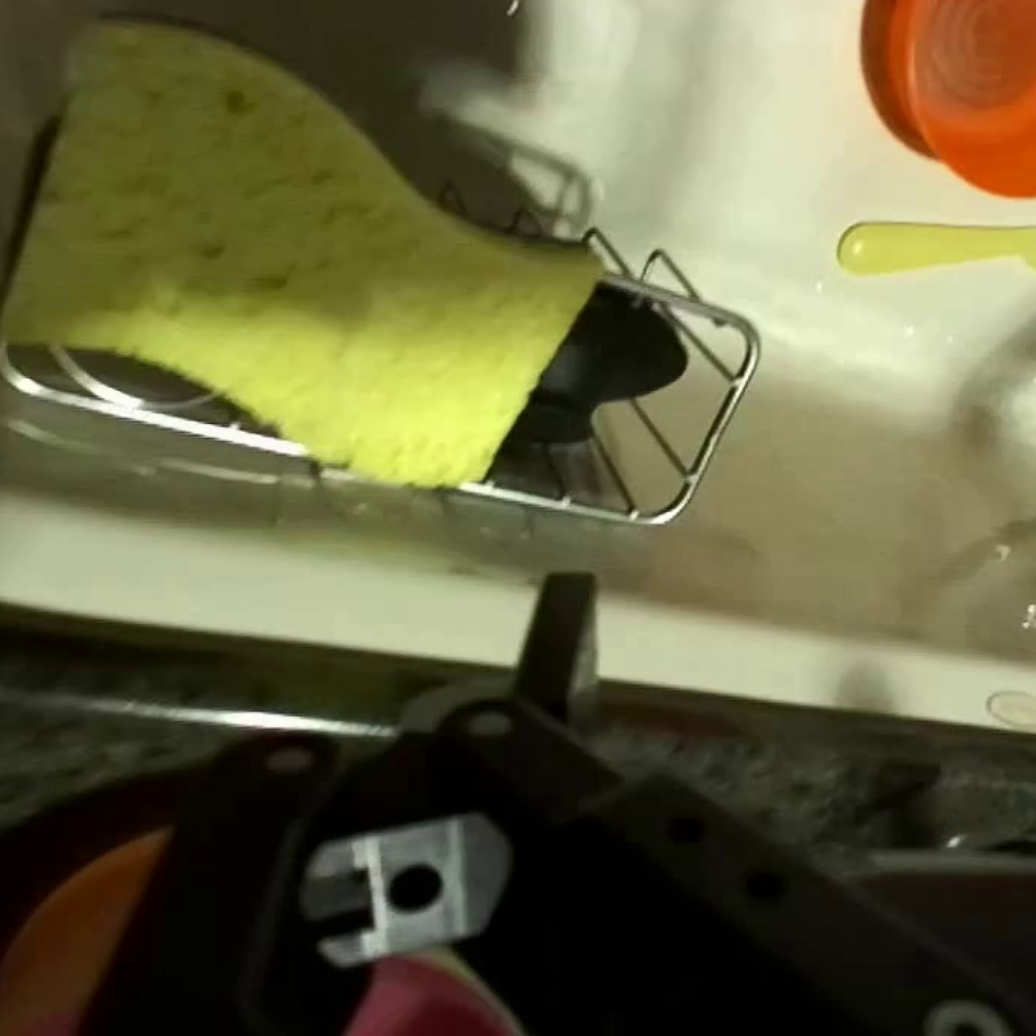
Can the hand, opened 30 millimetres, get around the yellow sponge located at (240, 258)? Yes or no?
no
